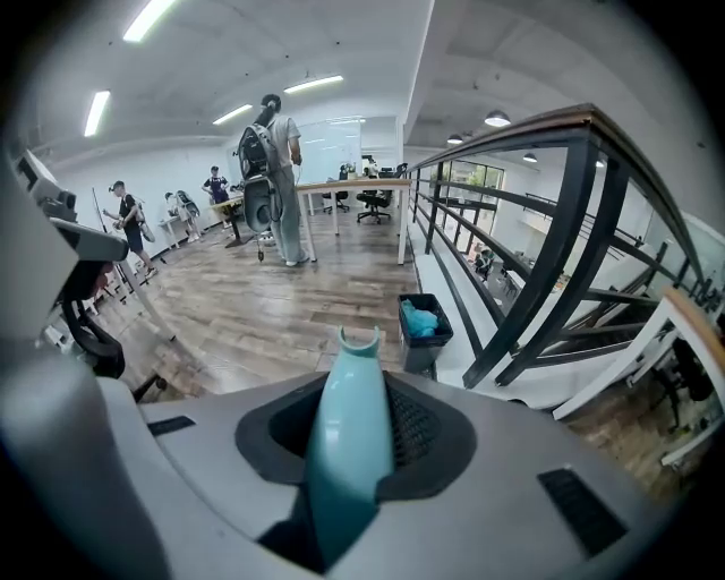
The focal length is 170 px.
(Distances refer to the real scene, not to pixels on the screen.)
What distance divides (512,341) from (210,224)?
6.851 m

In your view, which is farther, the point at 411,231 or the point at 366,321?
the point at 411,231

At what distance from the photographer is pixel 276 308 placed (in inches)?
46.81

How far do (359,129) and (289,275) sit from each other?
4.349 metres

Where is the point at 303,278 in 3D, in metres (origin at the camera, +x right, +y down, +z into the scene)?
(-0.537, -0.095, 1.522)

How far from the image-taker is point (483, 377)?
0.532m

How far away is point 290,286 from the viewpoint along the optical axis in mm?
1426

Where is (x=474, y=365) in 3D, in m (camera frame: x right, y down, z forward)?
(0.437, 0.299, 0.564)

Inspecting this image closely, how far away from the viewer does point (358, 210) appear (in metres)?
4.104

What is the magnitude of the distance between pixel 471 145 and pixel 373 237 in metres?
1.825

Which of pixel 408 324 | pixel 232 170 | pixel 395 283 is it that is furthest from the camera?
pixel 232 170

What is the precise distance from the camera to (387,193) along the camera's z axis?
9.289 feet

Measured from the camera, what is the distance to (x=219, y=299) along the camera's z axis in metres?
1.292

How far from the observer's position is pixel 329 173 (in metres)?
4.066

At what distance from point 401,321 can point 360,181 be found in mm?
1141

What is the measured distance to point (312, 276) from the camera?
1.537m

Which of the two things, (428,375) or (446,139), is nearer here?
(428,375)

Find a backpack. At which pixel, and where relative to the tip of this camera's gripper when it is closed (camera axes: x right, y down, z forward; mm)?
(272, 170), offset (-743, -1047, 1073)
